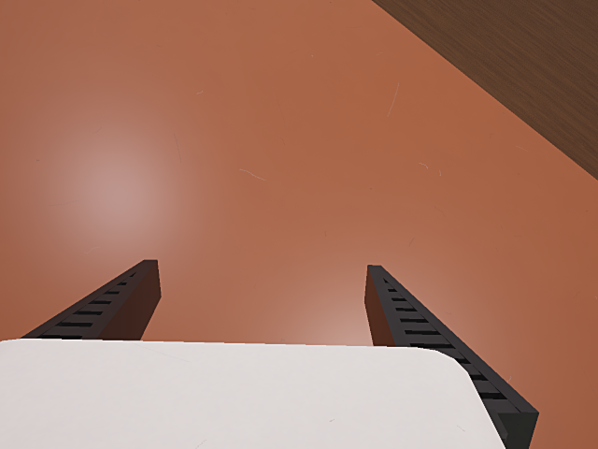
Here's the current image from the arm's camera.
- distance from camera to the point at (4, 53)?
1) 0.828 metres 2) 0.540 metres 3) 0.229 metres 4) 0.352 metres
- 4
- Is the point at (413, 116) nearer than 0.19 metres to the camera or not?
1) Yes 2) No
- 2
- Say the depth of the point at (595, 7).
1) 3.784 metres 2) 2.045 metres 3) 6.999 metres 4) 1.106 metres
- 2
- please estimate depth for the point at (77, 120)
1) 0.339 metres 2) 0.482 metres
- 1
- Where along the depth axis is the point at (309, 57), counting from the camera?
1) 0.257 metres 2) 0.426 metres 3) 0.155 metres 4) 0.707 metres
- 2
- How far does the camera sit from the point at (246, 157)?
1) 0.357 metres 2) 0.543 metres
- 1
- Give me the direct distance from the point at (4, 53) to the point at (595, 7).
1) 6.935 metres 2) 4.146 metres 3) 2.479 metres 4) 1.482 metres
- 3
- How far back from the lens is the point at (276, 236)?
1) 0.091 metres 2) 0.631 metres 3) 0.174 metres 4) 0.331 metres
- 4
